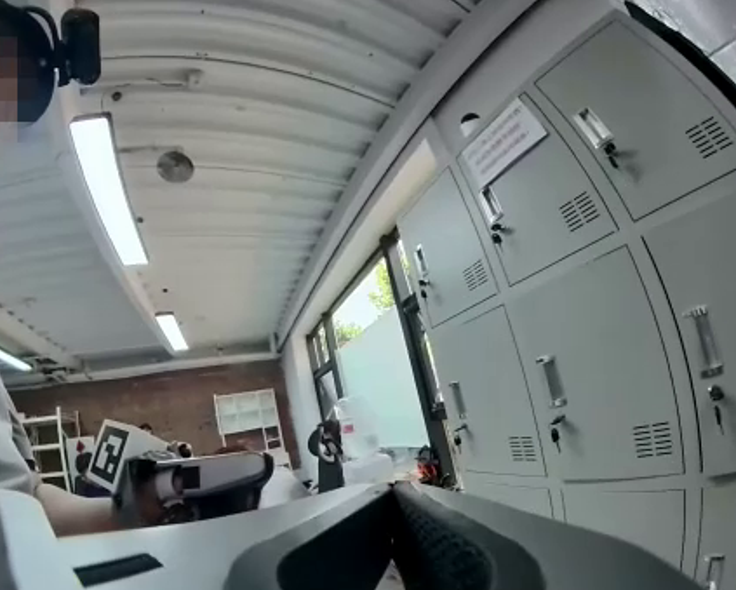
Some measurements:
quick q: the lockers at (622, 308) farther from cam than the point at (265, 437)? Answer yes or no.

no

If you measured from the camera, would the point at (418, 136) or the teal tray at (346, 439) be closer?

teal tray not found

